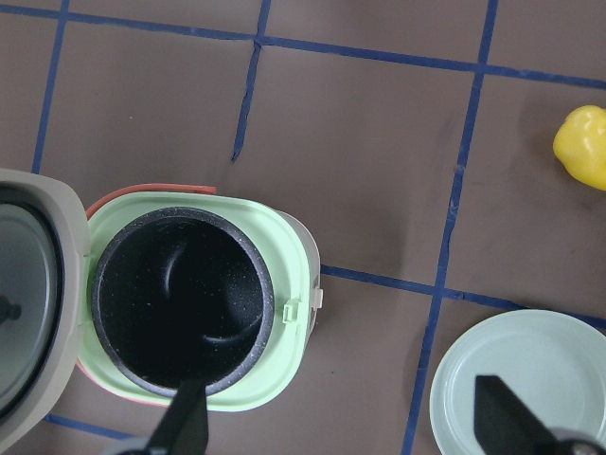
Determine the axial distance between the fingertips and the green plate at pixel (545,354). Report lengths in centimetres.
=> 28 cm
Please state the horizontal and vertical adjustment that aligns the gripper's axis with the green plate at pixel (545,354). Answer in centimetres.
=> right by 23 cm, down by 10 cm
